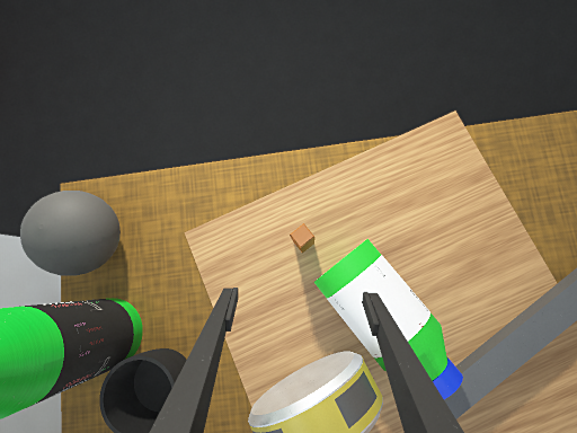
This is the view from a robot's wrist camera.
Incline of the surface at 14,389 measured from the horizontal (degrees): 64
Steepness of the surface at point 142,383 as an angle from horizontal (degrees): 0
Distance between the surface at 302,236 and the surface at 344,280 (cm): 4.1
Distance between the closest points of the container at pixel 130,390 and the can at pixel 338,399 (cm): 5.2
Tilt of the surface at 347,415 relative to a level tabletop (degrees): 28
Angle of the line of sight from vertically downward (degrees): 11
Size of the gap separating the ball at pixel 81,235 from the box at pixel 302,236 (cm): 13.8
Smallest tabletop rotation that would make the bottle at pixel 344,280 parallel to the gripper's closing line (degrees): 50
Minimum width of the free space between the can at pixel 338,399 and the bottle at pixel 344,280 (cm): 0.7
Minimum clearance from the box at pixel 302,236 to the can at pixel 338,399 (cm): 7.9
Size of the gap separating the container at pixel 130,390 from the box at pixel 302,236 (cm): 12.5
